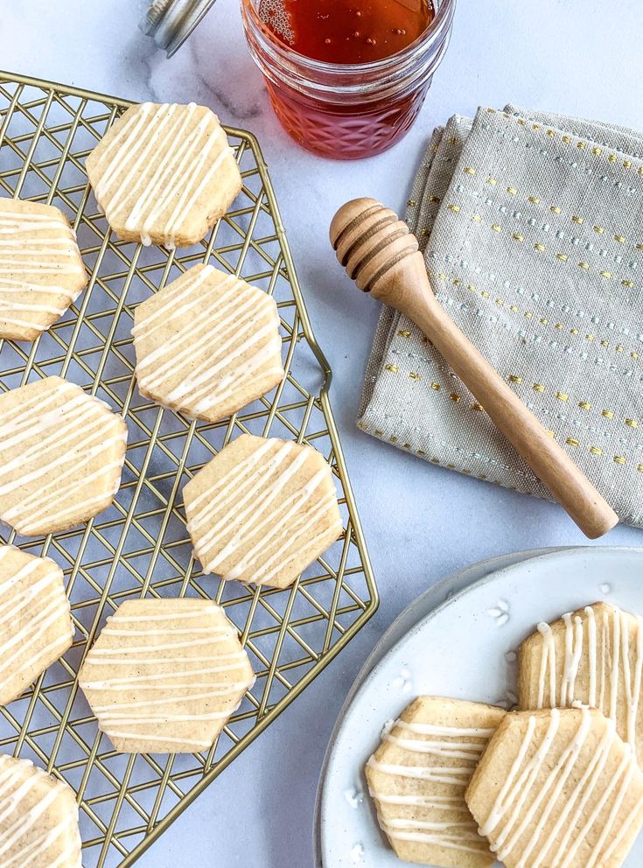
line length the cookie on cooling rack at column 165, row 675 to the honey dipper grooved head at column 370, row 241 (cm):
17.7
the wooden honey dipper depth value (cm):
49.0
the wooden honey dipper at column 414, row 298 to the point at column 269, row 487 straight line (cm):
8.9
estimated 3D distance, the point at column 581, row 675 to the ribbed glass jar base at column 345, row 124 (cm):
22.4
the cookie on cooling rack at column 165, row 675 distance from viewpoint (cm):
47.9
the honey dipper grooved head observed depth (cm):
48.4
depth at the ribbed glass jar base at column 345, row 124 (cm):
49.9
